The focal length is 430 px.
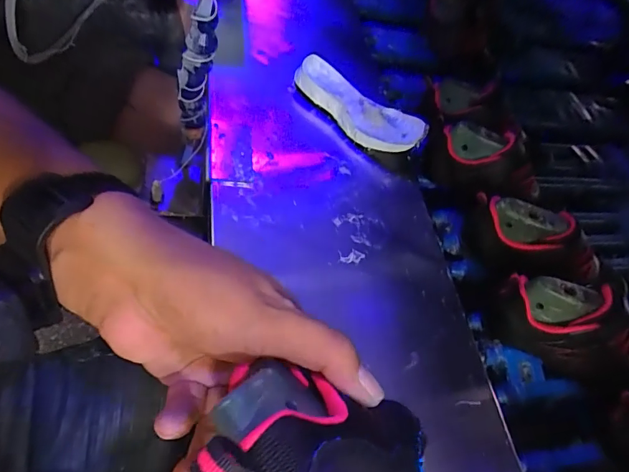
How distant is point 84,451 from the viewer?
368 millimetres

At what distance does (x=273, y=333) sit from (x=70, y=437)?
0.988ft

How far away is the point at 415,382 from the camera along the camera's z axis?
0.370 meters

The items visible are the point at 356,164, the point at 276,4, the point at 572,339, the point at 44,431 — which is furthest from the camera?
the point at 276,4

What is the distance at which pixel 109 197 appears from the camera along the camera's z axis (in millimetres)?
205

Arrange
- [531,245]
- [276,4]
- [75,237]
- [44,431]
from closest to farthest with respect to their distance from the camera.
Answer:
[75,237]
[44,431]
[531,245]
[276,4]

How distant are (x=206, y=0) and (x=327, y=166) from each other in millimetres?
213

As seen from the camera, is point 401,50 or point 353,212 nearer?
point 353,212

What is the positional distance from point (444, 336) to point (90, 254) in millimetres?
318

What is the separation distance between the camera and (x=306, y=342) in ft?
0.612

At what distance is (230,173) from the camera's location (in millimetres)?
437

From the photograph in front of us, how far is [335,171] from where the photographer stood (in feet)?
1.594

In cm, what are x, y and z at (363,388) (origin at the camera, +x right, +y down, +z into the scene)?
(2.2, 6.8, 18.9)

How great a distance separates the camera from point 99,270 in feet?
0.641

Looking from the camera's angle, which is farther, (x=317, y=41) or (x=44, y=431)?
(x=317, y=41)

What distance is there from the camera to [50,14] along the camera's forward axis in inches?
20.13

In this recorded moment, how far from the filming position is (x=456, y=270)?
49.3 cm

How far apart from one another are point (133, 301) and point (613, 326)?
0.411m

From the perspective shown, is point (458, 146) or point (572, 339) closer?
point (572, 339)

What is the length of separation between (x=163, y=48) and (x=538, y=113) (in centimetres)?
63.5

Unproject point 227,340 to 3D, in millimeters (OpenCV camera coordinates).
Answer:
(-37, 44, 180)

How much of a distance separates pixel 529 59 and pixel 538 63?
2.0 centimetres

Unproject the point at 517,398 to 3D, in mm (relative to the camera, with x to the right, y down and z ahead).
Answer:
(199, 160, 417)
